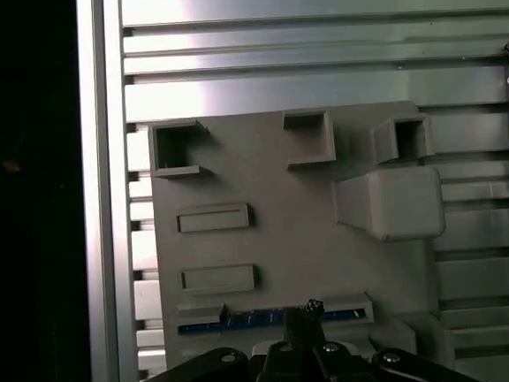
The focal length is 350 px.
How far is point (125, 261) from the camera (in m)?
0.279
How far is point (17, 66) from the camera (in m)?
1.071
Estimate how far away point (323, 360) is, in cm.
11.3
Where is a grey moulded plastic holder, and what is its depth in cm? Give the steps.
Pixel: (171, 139)
Edges: (178, 120), (182, 177)
Apparent size = sqrt((182 - 178)^2 + (177 - 120)^2) = 57 px
Real size ≈ 3.9 cm
Depth = focal length * real size / apparent size = 350 * 3.9 / 57 = 23.9 cm
